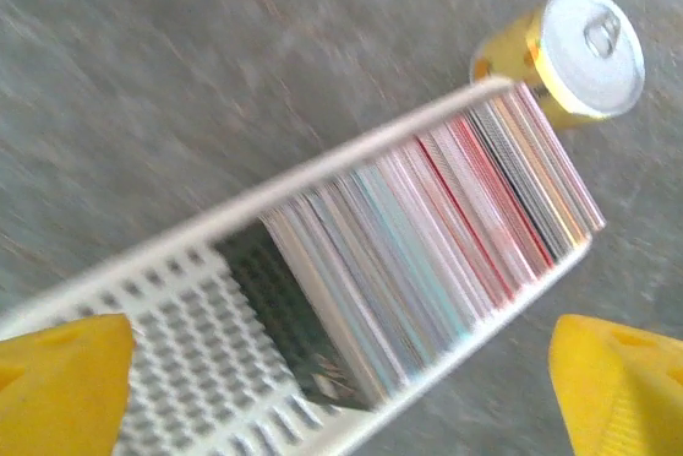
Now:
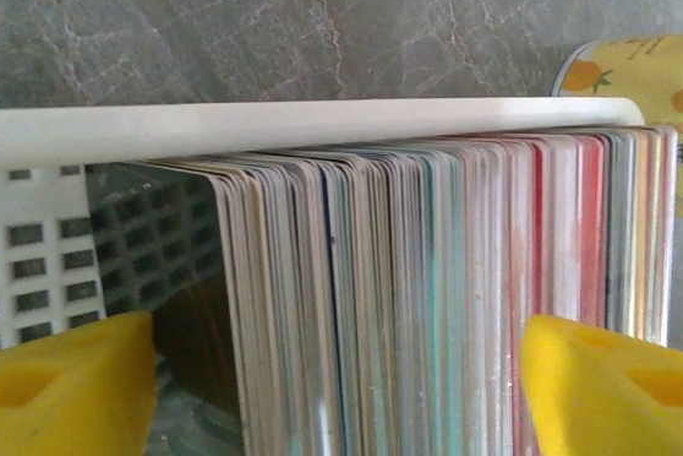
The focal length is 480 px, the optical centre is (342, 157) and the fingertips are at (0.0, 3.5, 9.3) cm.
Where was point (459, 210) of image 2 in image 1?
[385, 187]
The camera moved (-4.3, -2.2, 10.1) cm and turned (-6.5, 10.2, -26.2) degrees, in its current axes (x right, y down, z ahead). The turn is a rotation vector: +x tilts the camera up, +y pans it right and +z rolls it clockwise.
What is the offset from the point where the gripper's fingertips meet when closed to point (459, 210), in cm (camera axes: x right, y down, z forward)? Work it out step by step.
In image 1: (385, 187)
Lens distortion: small
With the camera's turn undone = (385, 187) rotated by (6.5, -10.2, 26.2) degrees = (297, 131)
Shift in x = 297 - 459 = -162 px
Pixels from centre = 297 - 342 = -45 px
Depth = (focal length * move right - pixels from centre * move ahead) / shift = (480 * (-4.3) - (-45) * 10.1) / (-162) = (-2064 - (-454.5)) / (-162) = -1609.5 / (-162) = 9.9 cm
Right of the camera = (x - centre x) * depth / focal length = (459 - 342) * 9.9 / 480 = 2.4 cm
Down from the camera = (y - centre y) * depth / focal length = (210 - 157) * 9.9 / 480 = 1.1 cm
From the fingertips = (right, down, depth) - fingertips = (2.4, 1.1, 9.9) - (0.0, 3.5, 9.3) = (2.4, -2.4, 0.6) cm
Between the fingers? no
